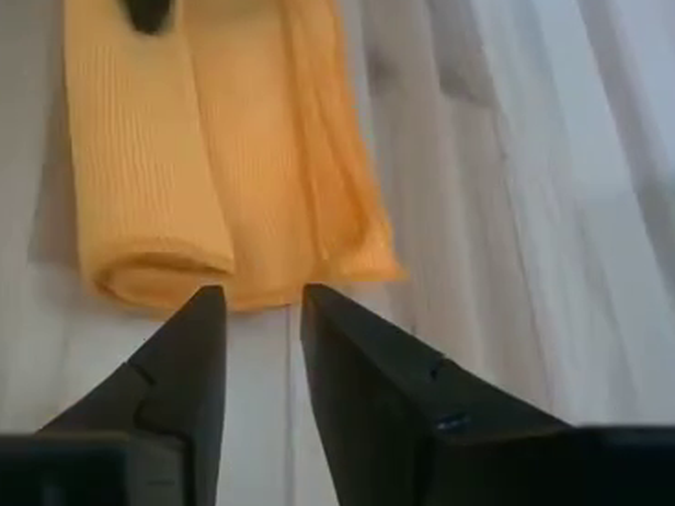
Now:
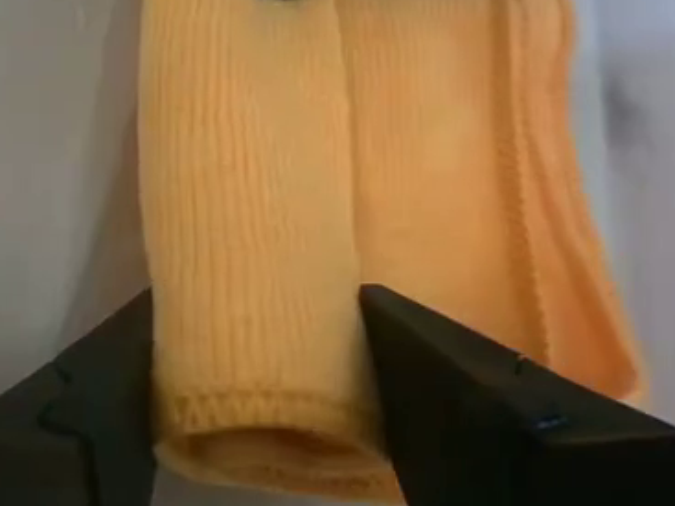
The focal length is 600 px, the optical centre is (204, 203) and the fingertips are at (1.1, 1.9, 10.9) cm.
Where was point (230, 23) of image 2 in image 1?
[120, 55]
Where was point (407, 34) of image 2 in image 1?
[227, 40]
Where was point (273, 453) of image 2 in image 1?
[160, 274]
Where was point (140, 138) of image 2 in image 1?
[71, 131]
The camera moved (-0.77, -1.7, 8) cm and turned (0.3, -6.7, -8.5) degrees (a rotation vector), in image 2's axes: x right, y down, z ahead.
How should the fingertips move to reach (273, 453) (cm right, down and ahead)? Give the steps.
In image 1: (160, 274)
Lens distortion: small
With the camera's turn undone = (160, 274) rotated by (-0.3, 6.7, 8.5) degrees = (220, 275)
Shift in y = 275 − 453 = -178 px
Pixels from centre = 275 − 203 = 72 px
Depth = (focal length × move down − pixels from centre × move ahead) ÷ shift = (600 × (-1.7) − 72 × 8) ÷ (-178) = (-1020 − 576) ÷ (-178) = -1596 ÷ (-178) = 9.0 cm
Right of the camera = (x − centre x) × depth ÷ focal length = (273 − 204) × 9.0 ÷ 600 = 1.0 cm
Down from the camera = (y − centre y) × depth ÷ focal length = (453 − 203) × 9.0 ÷ 600 = 3.8 cm
Offset = (right, down, depth) − fingertips = (1.0, 3.8, 9.0) − (1.1, 1.9, 10.9) = (-0.1, 1.9, -1.9) cm
Between the fingers? maybe
